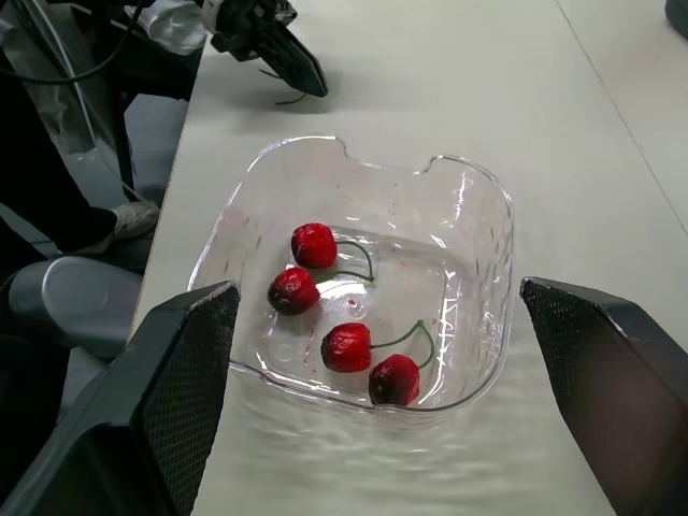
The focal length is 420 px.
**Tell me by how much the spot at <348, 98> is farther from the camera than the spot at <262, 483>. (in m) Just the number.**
0.164

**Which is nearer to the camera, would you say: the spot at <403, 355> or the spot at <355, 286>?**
spot at <403, 355>

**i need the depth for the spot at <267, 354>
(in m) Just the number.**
0.259

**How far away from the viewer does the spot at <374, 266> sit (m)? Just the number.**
0.291

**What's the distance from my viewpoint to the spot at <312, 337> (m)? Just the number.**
0.263

